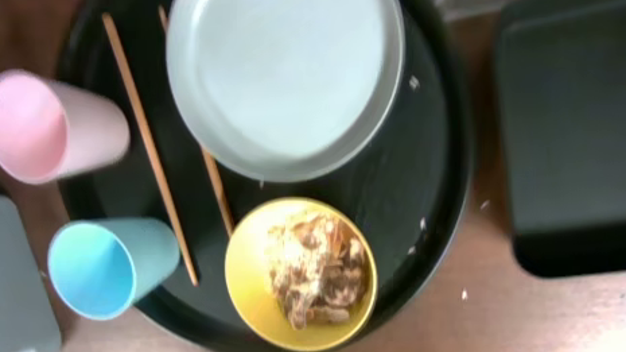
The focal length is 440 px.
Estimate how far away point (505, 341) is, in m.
0.357
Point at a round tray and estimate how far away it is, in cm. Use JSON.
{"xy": [399, 189], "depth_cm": 34.7}
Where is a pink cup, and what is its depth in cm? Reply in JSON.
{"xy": [54, 128], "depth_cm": 35.7}
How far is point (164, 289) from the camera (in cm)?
42.0
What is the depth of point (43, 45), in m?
0.397
